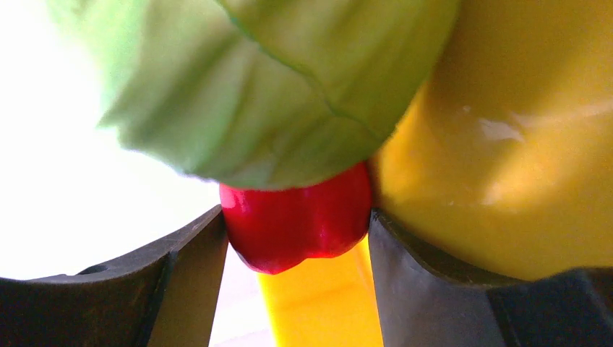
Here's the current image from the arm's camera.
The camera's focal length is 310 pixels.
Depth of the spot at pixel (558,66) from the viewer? 6 centimeters
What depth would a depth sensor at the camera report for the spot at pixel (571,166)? 6 centimeters
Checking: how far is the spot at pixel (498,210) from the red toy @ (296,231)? 7 centimeters
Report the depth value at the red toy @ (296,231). 13 centimeters
